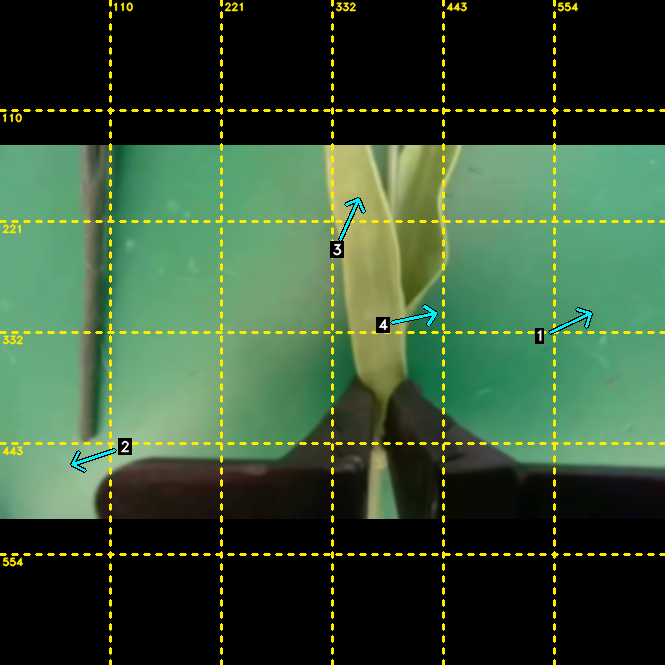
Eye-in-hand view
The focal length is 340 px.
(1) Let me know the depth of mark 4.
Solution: 109 mm
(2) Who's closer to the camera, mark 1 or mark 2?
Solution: mark 1
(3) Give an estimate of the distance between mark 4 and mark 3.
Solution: 43 mm
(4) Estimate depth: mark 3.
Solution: 99 mm
